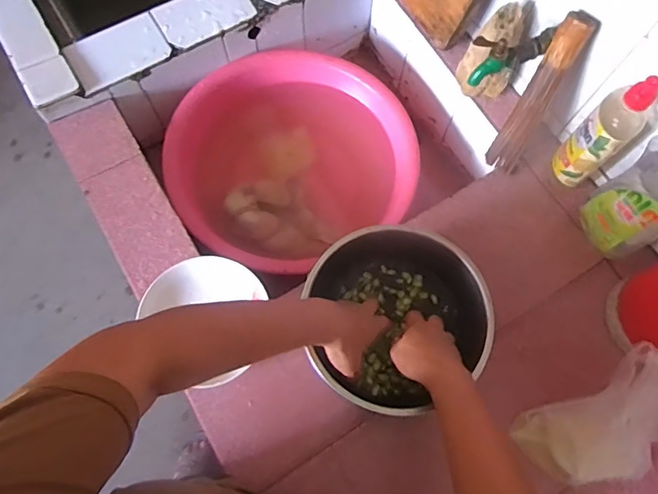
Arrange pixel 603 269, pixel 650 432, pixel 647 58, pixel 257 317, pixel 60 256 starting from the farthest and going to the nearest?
pixel 60 256 > pixel 603 269 > pixel 647 58 > pixel 650 432 > pixel 257 317

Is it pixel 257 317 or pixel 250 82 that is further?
pixel 250 82

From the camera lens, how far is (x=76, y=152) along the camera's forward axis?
769 mm

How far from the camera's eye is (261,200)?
87.0 cm

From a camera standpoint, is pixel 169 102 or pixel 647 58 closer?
pixel 647 58

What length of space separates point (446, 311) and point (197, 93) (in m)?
0.544

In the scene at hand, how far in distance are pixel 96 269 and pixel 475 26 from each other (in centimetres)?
123.4

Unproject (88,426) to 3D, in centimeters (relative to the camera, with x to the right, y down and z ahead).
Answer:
(-15.9, 11.9, 33.3)

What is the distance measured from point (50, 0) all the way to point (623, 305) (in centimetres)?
100.8

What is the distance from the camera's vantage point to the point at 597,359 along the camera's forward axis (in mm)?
658

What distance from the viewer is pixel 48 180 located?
1.564 metres

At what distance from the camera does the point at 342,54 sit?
1.027 meters

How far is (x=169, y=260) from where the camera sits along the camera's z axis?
2.345 feet

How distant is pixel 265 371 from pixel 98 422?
337 millimetres

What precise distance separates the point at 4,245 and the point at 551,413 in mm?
1524

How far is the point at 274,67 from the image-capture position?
2.979 feet

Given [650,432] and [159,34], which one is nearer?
[650,432]

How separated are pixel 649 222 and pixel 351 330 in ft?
1.316

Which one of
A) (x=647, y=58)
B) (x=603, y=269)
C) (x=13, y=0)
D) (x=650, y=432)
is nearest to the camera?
(x=650, y=432)

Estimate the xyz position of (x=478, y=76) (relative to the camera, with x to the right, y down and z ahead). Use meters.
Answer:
(0.200, -0.228, 0.665)

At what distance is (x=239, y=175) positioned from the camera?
3.021ft

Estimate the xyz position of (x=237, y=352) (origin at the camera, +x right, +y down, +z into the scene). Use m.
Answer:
(-0.085, 0.098, 0.467)

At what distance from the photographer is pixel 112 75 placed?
80.3cm
